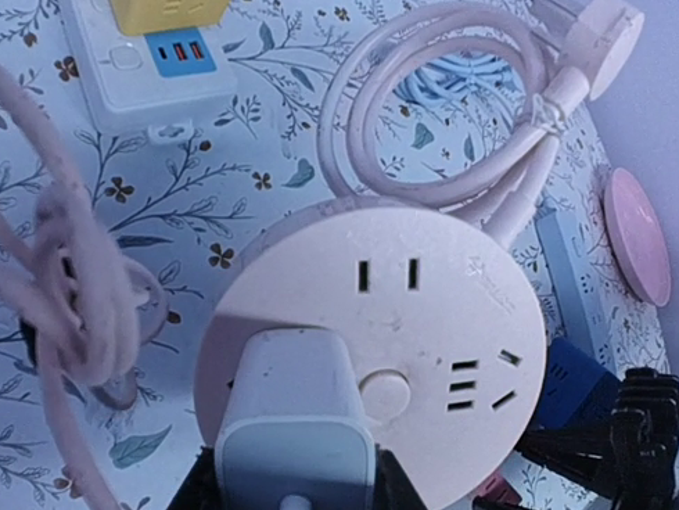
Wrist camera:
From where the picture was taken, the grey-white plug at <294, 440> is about 7 cm away.
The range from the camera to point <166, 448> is 19 cm.
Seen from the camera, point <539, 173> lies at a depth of 14 cm.
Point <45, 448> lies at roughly 16 cm from the camera.
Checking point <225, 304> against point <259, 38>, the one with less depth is point <225, 304>.
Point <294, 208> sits 27 cm from the camera.
